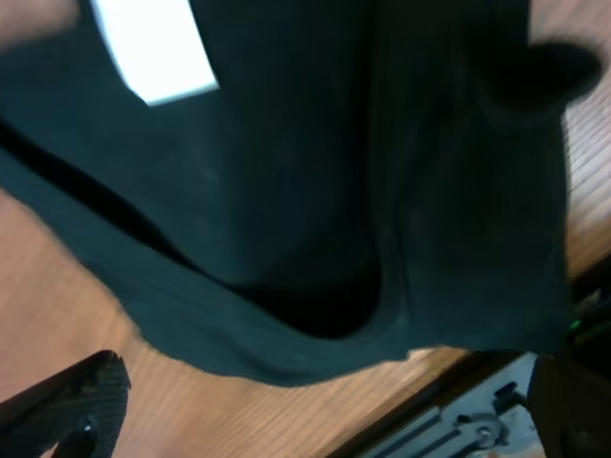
To line the gripper up with the garment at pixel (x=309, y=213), it needs to move 1.1cm to the left.
Depth-wise, along the approach, the garment lies in front of the fingers by 13.9cm.
For a straight-on approach to the white label, shift the end effector 8.3cm to the left and 7.4cm up.
Along where the gripper points, the separation between its tips and the white label is 13.8cm.
